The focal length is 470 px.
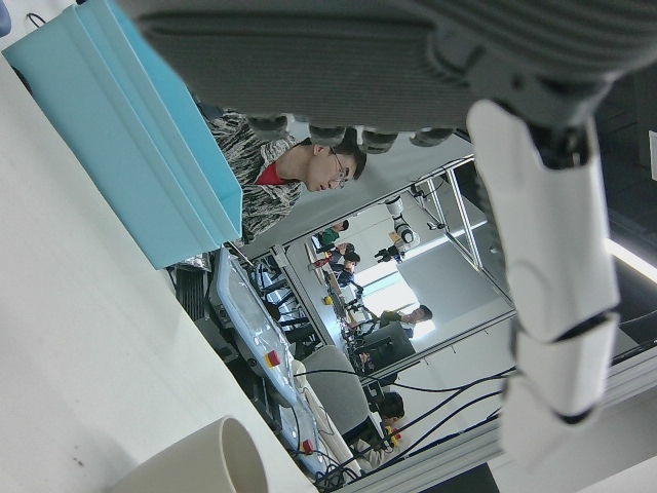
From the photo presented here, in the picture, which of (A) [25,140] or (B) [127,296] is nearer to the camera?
(A) [25,140]

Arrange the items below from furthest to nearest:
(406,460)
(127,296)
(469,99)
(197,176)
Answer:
(406,460) → (197,176) → (127,296) → (469,99)

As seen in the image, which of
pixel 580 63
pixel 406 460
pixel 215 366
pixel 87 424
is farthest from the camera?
pixel 406 460

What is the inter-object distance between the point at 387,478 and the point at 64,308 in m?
0.684

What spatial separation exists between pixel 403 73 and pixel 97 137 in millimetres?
562

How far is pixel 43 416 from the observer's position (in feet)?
1.100

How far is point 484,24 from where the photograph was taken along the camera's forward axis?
6.1 cm

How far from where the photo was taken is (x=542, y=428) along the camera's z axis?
0.093 m

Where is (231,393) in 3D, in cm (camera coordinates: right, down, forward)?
(-14.4, 21.8, 69.2)

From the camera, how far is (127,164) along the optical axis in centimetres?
57.1

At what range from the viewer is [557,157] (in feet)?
0.239

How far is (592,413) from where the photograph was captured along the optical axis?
8.8 centimetres

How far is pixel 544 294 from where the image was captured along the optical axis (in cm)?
8.0

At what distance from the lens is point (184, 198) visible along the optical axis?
1.951ft

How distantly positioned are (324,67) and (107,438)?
1.330ft

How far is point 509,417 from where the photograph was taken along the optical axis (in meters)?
0.098

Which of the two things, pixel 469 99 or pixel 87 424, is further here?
pixel 87 424

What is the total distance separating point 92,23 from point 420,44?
0.552 meters

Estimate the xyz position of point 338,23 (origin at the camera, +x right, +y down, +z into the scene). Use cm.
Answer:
(0.1, -3.4, 7.2)

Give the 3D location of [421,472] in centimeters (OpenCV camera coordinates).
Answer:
(16.7, 41.8, 86.7)

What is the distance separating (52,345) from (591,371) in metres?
0.402

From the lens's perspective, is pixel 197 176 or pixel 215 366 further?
pixel 215 366

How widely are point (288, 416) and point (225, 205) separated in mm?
574
